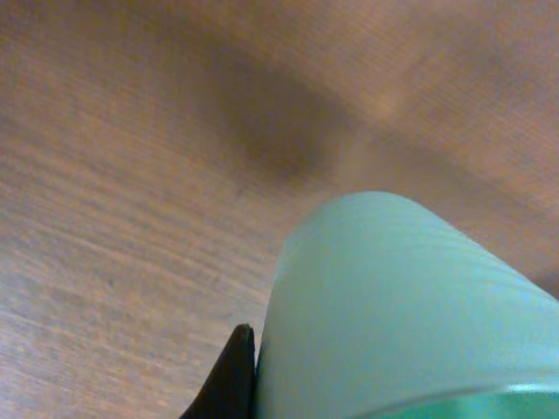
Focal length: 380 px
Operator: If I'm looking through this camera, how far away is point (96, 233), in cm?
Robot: 16.0
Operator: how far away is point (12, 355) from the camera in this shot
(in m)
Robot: 0.166
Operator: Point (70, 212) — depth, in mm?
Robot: 156
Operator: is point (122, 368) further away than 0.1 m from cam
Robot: yes
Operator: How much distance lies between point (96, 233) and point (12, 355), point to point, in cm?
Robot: 7.1
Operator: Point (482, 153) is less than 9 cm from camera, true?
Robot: no
